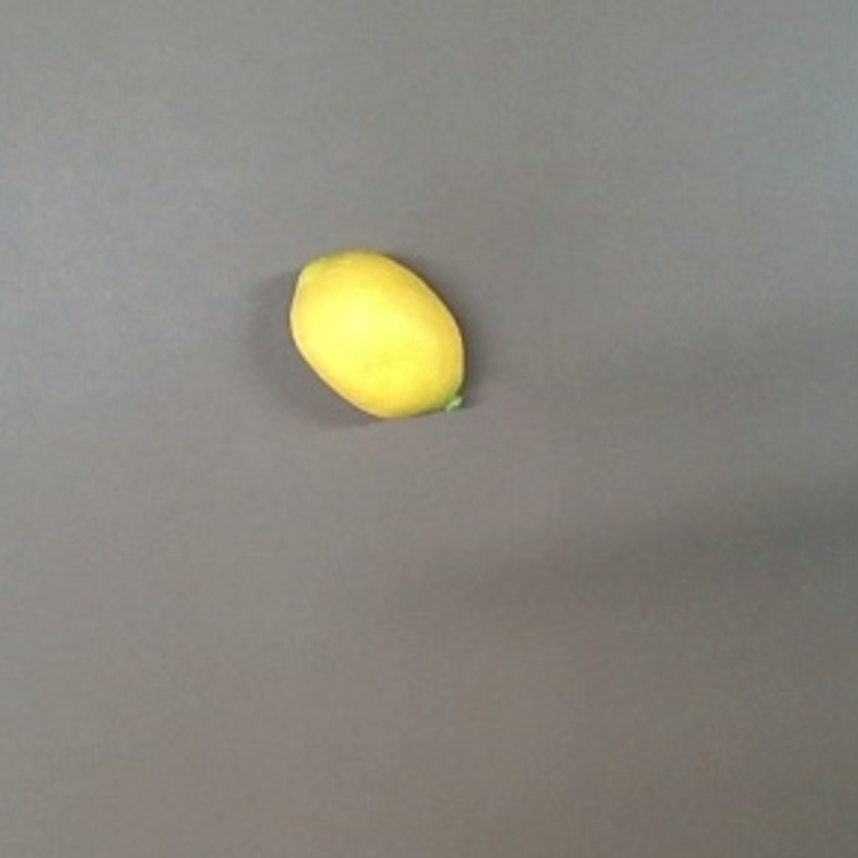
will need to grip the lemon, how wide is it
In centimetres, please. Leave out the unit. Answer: 7
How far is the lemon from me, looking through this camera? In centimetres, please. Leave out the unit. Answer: 50
